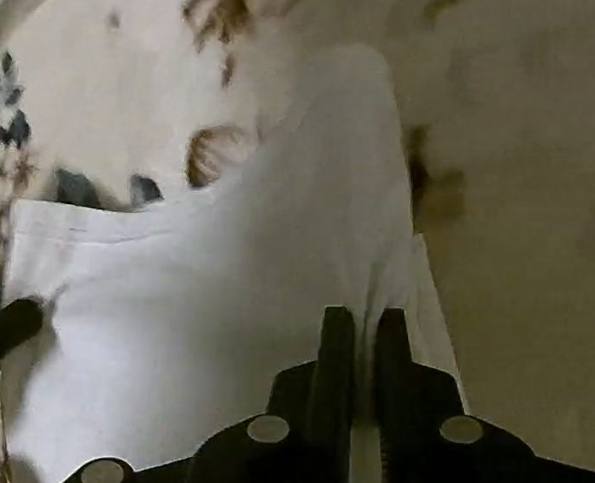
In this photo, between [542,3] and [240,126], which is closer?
[542,3]

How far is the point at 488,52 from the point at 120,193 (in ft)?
0.623

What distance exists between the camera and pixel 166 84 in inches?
9.98

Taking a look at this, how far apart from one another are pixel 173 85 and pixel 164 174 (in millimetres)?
44

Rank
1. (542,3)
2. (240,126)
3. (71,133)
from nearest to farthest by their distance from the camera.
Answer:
(542,3) → (240,126) → (71,133)

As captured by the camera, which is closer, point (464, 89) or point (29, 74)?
point (464, 89)

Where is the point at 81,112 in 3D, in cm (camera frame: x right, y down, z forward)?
(-12.8, -7.2, 28.9)

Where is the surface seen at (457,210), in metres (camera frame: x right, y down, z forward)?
(0.054, -0.010, 0.177)

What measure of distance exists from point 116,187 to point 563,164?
21.2cm

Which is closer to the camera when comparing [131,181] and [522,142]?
[522,142]

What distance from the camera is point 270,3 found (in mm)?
223

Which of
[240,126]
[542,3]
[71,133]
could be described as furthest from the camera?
[71,133]

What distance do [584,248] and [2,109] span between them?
0.376 metres

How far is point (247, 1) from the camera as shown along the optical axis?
23.0 centimetres

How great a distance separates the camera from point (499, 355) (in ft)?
0.548

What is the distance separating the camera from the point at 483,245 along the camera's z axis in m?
0.171

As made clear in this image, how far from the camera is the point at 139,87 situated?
264mm

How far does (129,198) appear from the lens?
262mm

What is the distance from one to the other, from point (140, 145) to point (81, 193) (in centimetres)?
5.5

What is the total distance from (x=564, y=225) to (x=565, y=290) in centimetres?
2.1

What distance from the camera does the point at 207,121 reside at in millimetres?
238

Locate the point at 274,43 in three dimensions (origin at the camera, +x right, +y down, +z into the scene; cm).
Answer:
(-1.1, -8.5, 22.1)

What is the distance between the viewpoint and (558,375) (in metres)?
0.157
